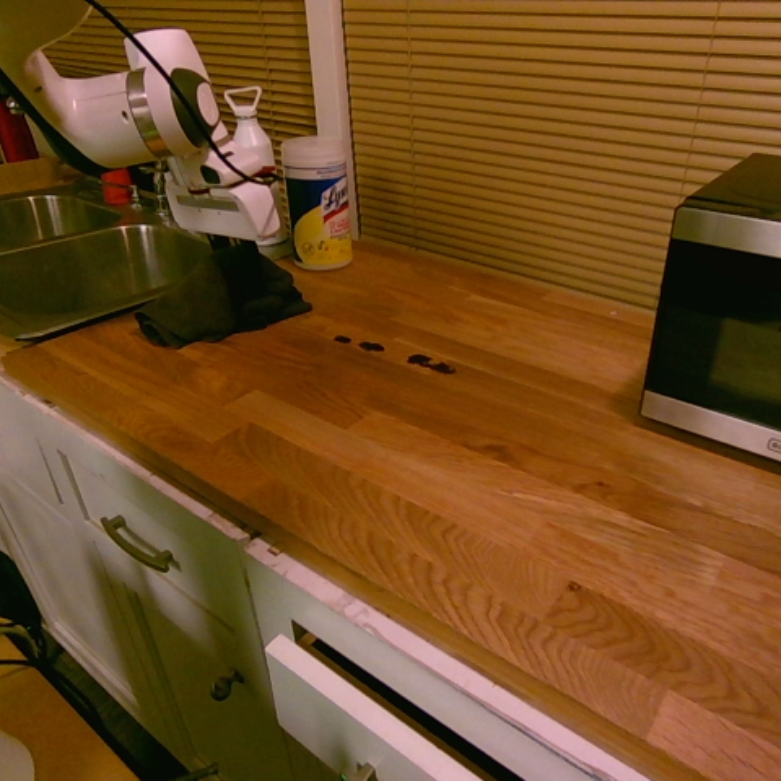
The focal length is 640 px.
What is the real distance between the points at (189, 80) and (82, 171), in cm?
16.2
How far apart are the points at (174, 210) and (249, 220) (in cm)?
17.7
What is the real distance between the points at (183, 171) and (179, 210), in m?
0.115
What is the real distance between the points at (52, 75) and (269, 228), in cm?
27.4
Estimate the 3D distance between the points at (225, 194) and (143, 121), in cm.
13.6
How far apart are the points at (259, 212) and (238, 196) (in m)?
0.032
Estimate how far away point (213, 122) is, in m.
0.741
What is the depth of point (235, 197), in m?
0.809
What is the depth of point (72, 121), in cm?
68.1
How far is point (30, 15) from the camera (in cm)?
50.4
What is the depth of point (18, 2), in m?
0.489
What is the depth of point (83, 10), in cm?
52.1
